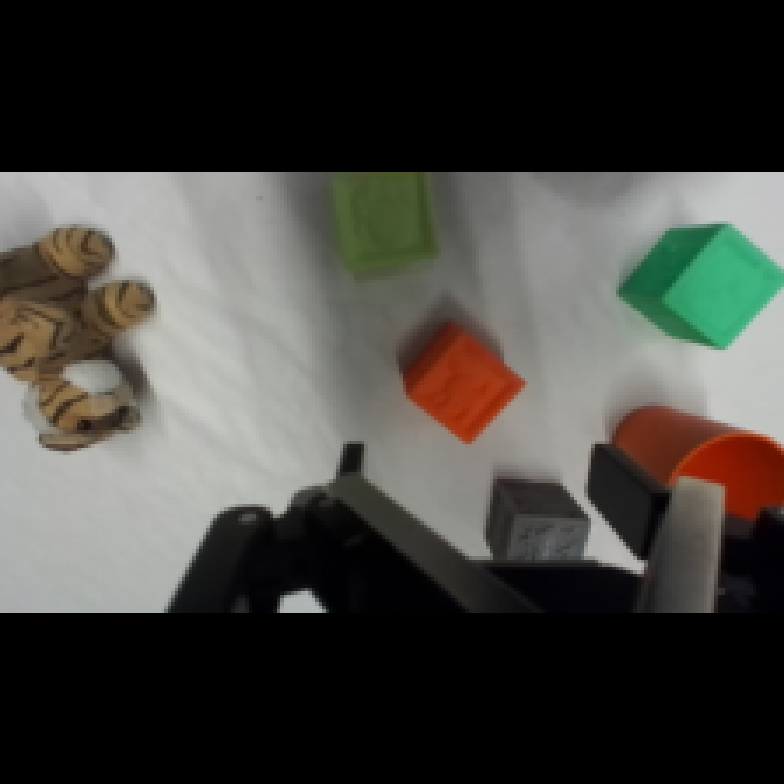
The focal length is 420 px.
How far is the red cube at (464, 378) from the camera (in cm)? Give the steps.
Actual span ≈ 5.5 cm
Edges: (432, 418), (488, 351)
Span in pixels = sqrt((488 - 432)^2 + (418 - 351)^2) = 87 px
Distance from the camera = focal length * actual span / span in pixels = 420 * 5.5 / 87 = 26.6 cm
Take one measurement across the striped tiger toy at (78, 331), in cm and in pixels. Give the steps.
Actual span ≈ 13.9 cm
Edges: (78, 225), (78, 449)
Span in pixels = 449 - 225 = 224 px
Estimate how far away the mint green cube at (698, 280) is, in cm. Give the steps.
Actual span ≈ 7.8 cm
Edges: (656, 242), (747, 324)
Span in pixels = sqrt((747 - 656)^2 + (324 - 242)^2) = 122 px
Distance from the camera = focal length * actual span / span in pixels = 420 * 7.8 / 122 = 26.9 cm
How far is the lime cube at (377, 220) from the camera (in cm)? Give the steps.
Actual span ≈ 5.3 cm
Edges: (338, 226), (432, 214)
Span in pixels = sqrt((432 - 338)^2 + (226 - 214)^2) = 95 px
Distance from the camera = focal length * actual span / span in pixels = 420 * 5.3 / 95 = 23.4 cm
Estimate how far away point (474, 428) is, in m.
0.27
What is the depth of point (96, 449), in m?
0.32
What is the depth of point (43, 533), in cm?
33.8
